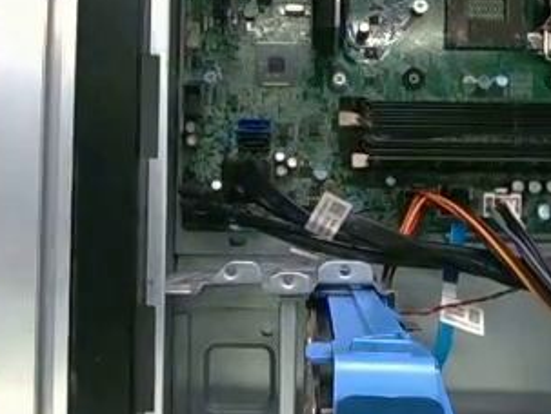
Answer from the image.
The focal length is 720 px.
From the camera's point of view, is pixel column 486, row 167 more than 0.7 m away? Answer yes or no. no
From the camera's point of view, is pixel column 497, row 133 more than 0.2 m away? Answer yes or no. yes
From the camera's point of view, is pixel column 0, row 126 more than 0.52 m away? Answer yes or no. no
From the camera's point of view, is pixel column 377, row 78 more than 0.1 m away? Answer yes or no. yes
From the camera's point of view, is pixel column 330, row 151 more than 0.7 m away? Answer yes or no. no
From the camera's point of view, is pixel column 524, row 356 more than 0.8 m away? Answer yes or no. no
